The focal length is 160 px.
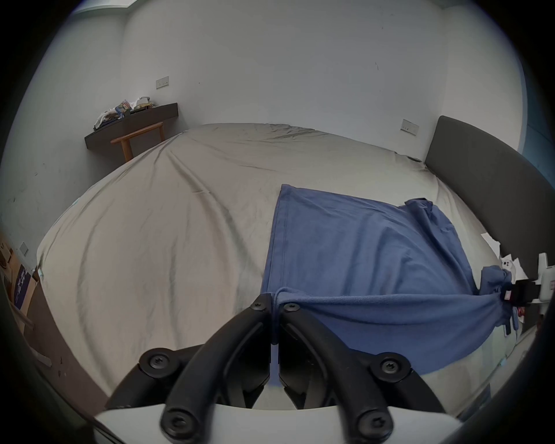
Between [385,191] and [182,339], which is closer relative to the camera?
[182,339]

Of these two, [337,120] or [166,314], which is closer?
[166,314]

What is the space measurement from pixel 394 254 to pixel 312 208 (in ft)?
0.652

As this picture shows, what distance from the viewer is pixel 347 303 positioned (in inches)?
5.75

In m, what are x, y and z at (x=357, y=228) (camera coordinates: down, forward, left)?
(0.012, 0.318, -0.166)

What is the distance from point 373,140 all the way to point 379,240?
1.176 metres

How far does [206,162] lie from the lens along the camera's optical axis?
51.9 cm

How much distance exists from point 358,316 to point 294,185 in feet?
1.153

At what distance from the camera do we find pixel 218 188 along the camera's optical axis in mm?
393

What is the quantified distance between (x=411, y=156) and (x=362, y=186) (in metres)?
1.150

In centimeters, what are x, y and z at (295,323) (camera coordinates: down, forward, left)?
(5.0, 7.2, -0.9)

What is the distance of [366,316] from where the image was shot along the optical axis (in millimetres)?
147

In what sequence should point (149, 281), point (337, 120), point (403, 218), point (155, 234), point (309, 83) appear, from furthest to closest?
point (337, 120), point (309, 83), point (403, 218), point (155, 234), point (149, 281)

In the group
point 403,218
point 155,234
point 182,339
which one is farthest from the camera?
point 403,218

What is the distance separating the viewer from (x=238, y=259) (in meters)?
0.245

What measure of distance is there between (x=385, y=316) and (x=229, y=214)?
1.027ft

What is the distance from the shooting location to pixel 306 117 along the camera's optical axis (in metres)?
1.067

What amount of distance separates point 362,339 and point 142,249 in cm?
37.3

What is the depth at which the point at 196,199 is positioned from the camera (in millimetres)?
353

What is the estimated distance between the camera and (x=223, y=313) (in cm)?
18.3

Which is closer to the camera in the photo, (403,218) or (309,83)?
(403,218)

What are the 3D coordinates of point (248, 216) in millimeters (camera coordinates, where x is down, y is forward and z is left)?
(-14, 323, 59)

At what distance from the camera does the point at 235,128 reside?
0.990 m
